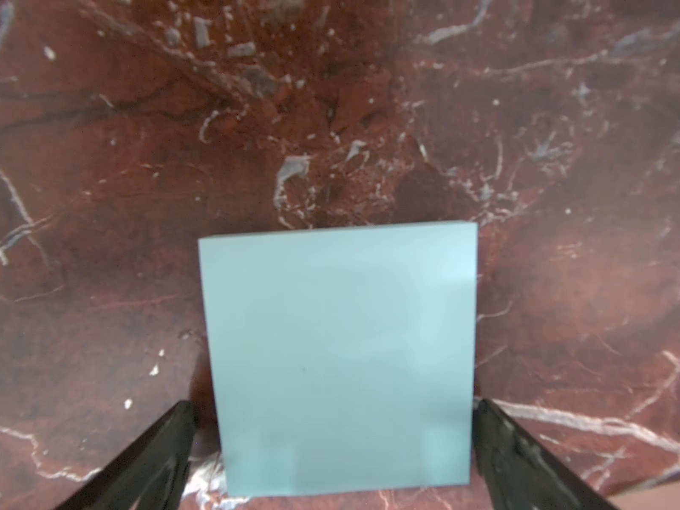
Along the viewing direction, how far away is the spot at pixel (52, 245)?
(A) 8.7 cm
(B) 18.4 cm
(A) 8.7 cm
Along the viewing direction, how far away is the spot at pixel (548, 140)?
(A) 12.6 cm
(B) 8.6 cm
(B) 8.6 cm
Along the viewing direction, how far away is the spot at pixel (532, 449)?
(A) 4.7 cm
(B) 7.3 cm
(B) 7.3 cm
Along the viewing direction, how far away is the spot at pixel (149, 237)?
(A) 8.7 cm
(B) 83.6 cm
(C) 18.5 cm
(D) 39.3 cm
(A) 8.7 cm
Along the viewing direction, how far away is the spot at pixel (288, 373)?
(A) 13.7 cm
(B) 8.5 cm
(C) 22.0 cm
(B) 8.5 cm
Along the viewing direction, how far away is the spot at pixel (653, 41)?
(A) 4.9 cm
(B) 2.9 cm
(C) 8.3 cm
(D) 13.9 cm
(C) 8.3 cm
